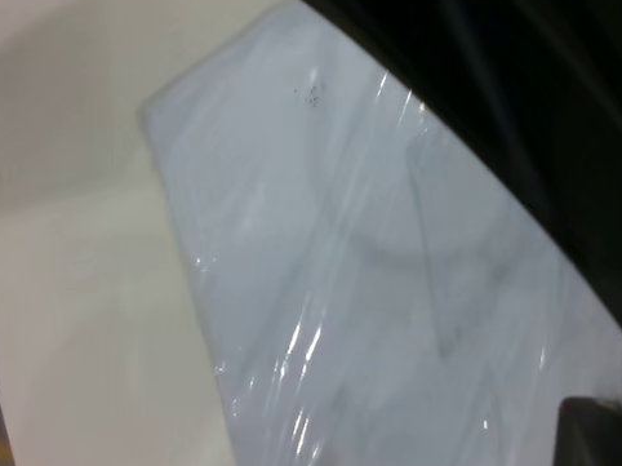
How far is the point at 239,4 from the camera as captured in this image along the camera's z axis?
32.3 cm

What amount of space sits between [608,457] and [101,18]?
319 millimetres

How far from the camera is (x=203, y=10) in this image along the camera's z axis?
0.332m

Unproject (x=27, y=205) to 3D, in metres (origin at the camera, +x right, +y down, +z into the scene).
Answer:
(-0.126, -0.012, 0.352)

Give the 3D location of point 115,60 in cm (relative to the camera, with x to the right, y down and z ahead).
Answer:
(-8.7, -7.7, 35.1)

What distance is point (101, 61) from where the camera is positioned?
0.355 meters

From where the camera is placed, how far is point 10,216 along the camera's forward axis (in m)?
0.355

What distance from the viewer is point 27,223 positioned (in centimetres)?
34.9

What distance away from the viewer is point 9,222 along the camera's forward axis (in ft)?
1.163

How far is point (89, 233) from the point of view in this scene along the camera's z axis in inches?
12.94

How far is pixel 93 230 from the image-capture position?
328 millimetres

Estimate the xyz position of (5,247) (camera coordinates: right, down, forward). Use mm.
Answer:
(-135, 6, 351)

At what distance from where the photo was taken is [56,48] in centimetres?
37.4
